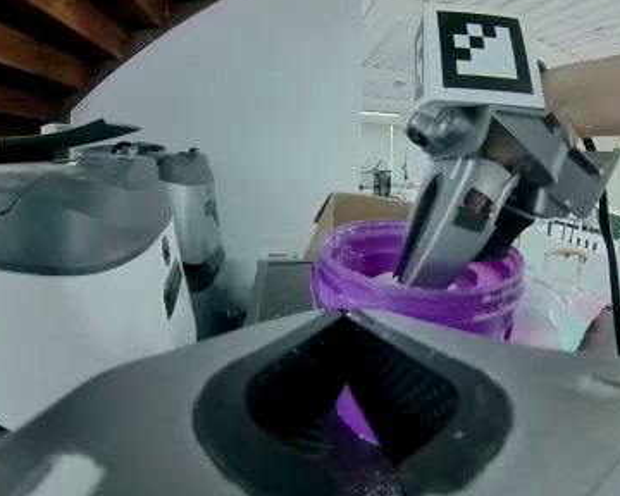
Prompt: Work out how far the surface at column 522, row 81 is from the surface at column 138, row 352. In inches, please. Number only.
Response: 17.5

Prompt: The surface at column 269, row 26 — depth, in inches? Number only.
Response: 41.2

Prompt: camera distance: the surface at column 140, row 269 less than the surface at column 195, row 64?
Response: Yep.

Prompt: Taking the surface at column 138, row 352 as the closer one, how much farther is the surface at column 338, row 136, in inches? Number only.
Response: 41.5

